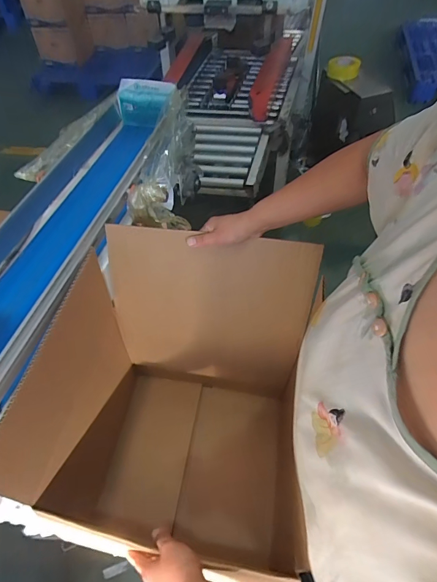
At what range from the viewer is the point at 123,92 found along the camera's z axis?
0.85 m

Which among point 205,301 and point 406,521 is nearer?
point 406,521

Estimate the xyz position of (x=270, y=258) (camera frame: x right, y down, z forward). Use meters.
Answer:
(0.083, -0.051, 0.587)

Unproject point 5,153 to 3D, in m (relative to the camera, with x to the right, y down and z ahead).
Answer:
(-1.495, -0.962, 2.416)

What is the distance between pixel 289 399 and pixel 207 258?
383 millimetres

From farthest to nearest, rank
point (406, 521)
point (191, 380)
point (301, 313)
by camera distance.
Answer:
1. point (191, 380)
2. point (301, 313)
3. point (406, 521)

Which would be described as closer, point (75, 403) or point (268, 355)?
point (75, 403)

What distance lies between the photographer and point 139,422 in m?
0.81

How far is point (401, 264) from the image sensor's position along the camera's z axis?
23.9cm

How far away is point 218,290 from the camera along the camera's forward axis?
2.047 feet

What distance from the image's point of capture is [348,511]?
232mm

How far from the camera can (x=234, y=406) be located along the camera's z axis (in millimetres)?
799

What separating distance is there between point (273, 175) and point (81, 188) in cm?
119.4

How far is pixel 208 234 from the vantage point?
565 mm

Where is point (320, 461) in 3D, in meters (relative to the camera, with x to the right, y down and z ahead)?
(0.073, 0.125, 0.260)

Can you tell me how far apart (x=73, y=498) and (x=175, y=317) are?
1.373ft

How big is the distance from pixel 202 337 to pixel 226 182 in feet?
2.84

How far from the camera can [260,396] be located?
32.01 inches

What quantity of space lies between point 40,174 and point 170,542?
67.1cm

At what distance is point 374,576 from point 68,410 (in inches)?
18.79

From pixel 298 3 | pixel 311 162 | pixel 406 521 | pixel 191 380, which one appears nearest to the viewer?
pixel 406 521

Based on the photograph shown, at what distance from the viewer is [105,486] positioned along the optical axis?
71.0 cm

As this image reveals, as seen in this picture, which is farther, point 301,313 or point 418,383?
point 301,313
